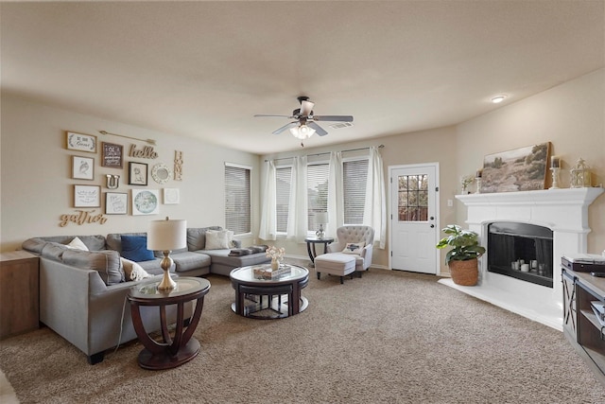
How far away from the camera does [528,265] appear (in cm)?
388

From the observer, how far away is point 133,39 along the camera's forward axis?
7.85 ft

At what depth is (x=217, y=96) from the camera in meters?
3.61

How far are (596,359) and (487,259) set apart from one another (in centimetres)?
225

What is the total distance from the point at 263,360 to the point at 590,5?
11.9 feet

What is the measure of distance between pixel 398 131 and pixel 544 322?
3.56m

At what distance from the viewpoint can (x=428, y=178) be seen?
532 centimetres

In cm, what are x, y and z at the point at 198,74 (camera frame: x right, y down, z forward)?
(-110, -136, 303)

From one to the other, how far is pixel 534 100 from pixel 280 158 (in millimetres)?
5038

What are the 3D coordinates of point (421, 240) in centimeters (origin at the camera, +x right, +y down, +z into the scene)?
(224, 73, 536)

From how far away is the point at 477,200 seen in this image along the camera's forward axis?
4.40 metres

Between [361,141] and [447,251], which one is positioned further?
[361,141]

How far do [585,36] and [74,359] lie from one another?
16.9 feet

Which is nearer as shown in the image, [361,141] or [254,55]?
[254,55]

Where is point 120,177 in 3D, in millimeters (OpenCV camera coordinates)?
(-3035, -410, 4742)

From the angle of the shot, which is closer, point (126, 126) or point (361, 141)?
point (126, 126)

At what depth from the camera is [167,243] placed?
235 cm

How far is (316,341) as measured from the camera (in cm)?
273

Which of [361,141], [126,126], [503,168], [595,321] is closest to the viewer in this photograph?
[595,321]

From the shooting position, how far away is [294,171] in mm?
6898

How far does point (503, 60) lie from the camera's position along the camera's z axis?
2.79 m

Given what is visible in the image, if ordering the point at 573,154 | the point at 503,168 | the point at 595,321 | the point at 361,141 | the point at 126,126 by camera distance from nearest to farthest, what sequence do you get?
1. the point at 595,321
2. the point at 573,154
3. the point at 503,168
4. the point at 126,126
5. the point at 361,141

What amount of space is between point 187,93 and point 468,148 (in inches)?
173
